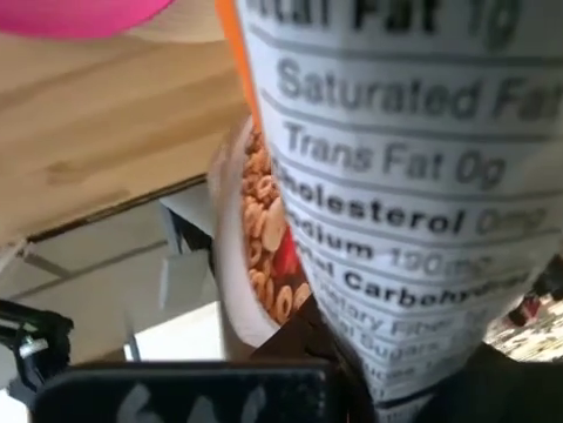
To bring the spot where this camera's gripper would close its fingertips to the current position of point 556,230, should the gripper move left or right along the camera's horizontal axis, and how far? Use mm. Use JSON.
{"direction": "right", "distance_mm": 18}

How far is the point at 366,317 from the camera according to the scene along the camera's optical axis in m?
0.062

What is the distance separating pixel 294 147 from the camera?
56 mm

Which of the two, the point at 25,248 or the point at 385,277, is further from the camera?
the point at 25,248

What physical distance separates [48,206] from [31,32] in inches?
9.48

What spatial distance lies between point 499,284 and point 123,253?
2583mm

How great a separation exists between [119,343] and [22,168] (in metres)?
3.599

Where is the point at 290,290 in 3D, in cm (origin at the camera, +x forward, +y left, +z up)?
(12.4, -0.3, -2.6)

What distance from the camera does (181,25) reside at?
0.310 m

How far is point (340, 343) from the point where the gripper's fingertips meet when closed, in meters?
0.049

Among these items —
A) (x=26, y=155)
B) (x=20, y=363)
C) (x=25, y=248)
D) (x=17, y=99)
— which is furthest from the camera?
(x=20, y=363)

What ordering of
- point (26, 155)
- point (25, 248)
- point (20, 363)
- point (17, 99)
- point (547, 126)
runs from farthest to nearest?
point (20, 363) > point (25, 248) > point (26, 155) > point (17, 99) > point (547, 126)

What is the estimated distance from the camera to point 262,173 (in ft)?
0.487

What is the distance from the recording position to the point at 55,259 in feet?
7.311

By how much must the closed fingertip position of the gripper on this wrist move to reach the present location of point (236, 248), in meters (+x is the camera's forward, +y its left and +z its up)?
(0.039, 0.038, 0.006)

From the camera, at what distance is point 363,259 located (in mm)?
59

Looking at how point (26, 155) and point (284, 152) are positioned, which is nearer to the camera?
point (284, 152)

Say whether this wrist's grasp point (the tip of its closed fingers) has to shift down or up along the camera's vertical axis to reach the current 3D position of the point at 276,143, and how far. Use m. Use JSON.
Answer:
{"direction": "up", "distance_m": 0.031}

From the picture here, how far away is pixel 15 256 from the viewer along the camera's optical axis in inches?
19.00

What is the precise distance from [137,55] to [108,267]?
2.405m

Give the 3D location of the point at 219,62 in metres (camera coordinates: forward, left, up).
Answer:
(0.353, 0.055, 0.135)

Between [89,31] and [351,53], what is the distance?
0.910ft

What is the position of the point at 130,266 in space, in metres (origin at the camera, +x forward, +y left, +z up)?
(2.557, 0.964, -0.353)

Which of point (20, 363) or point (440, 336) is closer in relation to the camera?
point (440, 336)

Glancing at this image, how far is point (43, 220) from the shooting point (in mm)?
464

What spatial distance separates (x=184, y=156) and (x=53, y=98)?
14.4 cm

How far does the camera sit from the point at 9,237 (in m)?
0.471
